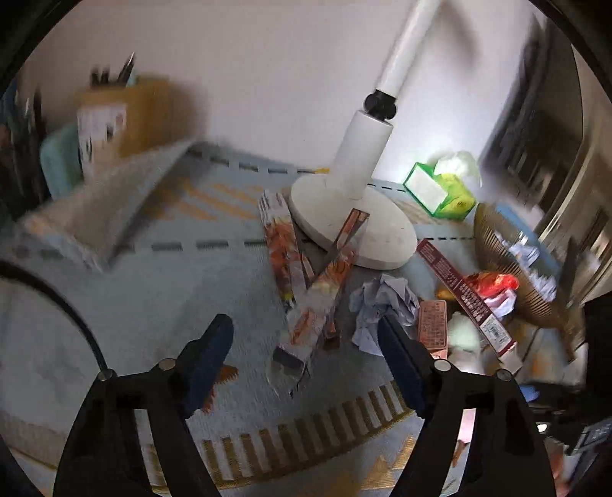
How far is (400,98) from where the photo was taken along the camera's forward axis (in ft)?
0.844

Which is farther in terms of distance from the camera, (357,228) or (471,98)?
(471,98)

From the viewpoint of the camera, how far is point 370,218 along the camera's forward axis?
0.241 meters

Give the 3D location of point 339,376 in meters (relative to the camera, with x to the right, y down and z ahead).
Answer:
(0.022, 0.075, 0.132)

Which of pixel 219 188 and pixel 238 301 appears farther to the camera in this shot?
pixel 219 188

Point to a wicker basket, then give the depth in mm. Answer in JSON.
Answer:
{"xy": [497, 249], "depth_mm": 223}

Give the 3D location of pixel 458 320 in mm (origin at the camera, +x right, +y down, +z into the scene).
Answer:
(134, 57, 167)

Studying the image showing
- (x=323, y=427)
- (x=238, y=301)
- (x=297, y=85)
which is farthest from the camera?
(x=297, y=85)

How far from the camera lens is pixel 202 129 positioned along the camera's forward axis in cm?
21.7

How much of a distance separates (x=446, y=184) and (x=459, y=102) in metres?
0.161

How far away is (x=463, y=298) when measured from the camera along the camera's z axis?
17.8 centimetres

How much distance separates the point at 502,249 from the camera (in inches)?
8.51

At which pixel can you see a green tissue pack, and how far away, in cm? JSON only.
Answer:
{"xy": [440, 191], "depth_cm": 32.8}

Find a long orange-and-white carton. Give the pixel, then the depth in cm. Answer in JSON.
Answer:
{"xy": [318, 314], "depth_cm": 12.2}

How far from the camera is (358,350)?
149 mm

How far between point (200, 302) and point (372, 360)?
12.1cm

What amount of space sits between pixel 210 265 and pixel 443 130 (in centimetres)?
41.8

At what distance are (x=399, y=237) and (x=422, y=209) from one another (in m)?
0.168

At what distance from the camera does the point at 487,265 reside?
0.805ft

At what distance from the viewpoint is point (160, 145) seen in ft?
0.560
